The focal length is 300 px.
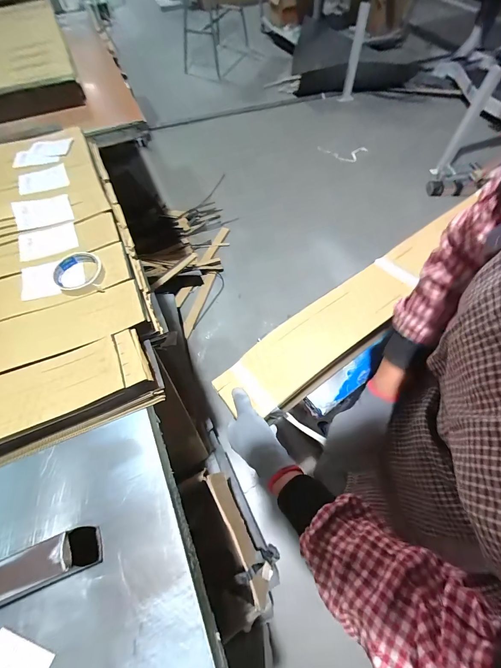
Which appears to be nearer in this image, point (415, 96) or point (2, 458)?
point (2, 458)

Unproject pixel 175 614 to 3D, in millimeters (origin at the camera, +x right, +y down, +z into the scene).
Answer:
(-92, 344, 365)

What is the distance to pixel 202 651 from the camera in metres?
0.349

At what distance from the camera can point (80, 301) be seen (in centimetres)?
51.3

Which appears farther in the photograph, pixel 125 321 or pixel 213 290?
pixel 213 290

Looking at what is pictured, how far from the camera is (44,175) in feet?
2.203

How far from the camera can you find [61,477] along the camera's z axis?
17.40 inches

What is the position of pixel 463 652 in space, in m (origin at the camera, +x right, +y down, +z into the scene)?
(0.133, 0.199, 0.185)

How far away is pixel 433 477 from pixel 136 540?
0.389 meters

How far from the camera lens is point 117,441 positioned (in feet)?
1.522

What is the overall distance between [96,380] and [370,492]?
1.610 feet

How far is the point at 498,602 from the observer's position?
0.897 feet

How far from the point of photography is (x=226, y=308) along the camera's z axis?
5.150ft

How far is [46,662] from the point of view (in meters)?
0.345

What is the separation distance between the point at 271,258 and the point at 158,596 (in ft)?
6.249

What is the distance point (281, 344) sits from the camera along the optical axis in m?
0.498

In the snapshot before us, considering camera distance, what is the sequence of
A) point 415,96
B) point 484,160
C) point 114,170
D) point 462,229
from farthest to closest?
point 415,96, point 484,160, point 114,170, point 462,229

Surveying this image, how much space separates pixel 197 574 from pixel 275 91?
8.886ft

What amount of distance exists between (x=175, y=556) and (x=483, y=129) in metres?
2.703

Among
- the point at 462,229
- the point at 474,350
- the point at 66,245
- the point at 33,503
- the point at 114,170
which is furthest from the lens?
the point at 114,170

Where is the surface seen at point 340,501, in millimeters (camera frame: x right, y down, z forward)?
(90, 168, 297)

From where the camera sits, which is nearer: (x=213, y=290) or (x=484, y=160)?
(x=213, y=290)

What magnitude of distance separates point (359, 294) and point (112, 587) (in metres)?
0.551
